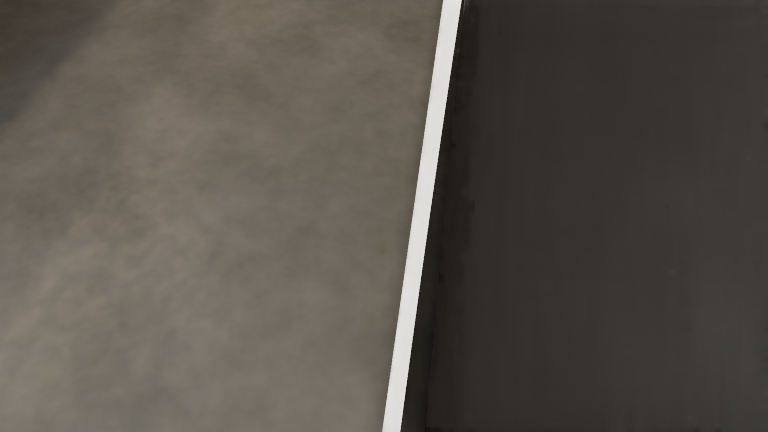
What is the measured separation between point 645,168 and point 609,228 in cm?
3.6

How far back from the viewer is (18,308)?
121.9 cm

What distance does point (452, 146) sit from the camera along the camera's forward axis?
1555 mm

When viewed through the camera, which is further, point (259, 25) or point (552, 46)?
point (259, 25)

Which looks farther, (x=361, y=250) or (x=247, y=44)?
(x=247, y=44)

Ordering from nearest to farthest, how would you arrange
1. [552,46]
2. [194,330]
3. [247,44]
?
1. [552,46]
2. [194,330]
3. [247,44]

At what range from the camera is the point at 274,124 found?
166.2cm

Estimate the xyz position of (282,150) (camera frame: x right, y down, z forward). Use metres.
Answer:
(-0.280, -0.180, 1.591)

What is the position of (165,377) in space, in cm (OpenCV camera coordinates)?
(-43.0, 31.8, 113.6)

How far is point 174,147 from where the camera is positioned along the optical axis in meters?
1.574

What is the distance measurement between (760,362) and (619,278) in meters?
0.091

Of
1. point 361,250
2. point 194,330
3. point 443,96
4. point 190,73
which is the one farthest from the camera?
point 190,73

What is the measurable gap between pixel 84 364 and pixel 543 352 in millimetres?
1096

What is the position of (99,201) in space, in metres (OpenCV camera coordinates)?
(-0.704, -0.036, 1.429)

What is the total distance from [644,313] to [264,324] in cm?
110.8

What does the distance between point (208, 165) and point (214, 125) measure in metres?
0.165

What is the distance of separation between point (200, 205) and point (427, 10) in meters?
1.192

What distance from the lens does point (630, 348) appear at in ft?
0.652

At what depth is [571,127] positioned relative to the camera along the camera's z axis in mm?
321

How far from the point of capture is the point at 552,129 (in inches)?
14.49

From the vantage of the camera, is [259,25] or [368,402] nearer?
[368,402]

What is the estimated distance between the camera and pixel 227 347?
46.71 inches

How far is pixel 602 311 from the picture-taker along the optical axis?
0.758 ft
